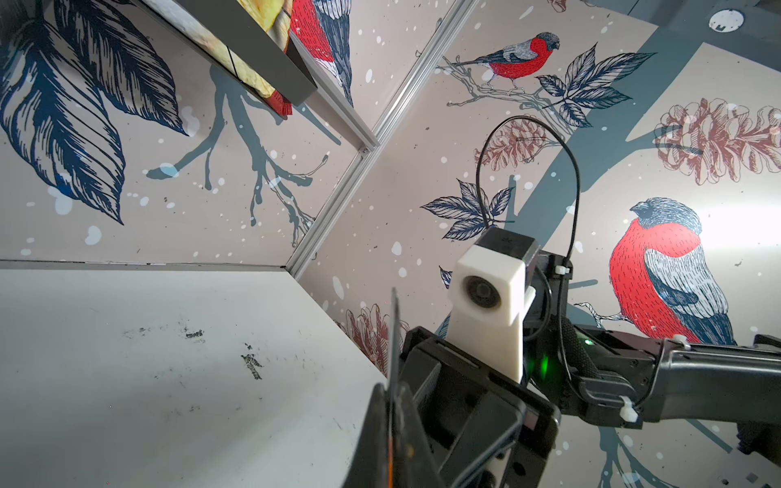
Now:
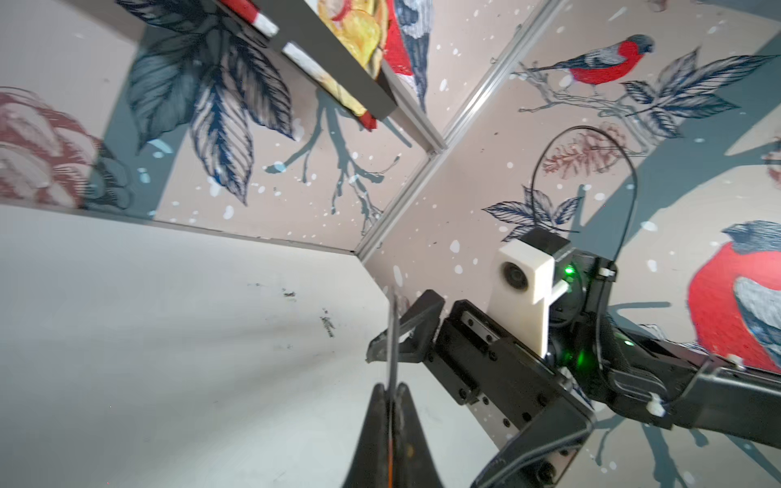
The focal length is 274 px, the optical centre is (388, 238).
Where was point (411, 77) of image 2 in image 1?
[333, 64]
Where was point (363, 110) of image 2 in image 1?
[270, 89]
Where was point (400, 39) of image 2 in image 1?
[315, 17]
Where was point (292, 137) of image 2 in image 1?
[182, 131]
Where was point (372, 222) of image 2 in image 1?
[304, 231]
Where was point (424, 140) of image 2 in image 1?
[354, 136]
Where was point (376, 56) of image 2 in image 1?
[282, 22]
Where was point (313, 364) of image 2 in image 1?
[230, 424]
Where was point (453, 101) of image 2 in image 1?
[381, 95]
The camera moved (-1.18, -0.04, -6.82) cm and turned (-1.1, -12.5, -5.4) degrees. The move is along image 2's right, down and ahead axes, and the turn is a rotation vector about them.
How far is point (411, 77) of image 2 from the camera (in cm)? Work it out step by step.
Same point in image 1: (333, 64)
Lens distortion: small, but non-square pixels can throw off triangulation
Depth by eye: about 61.5 cm
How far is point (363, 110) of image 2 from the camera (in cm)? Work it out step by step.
Same point in image 1: (270, 89)
Lens distortion: small, but non-square pixels can throw off triangulation
Depth by eye: about 40.8 cm
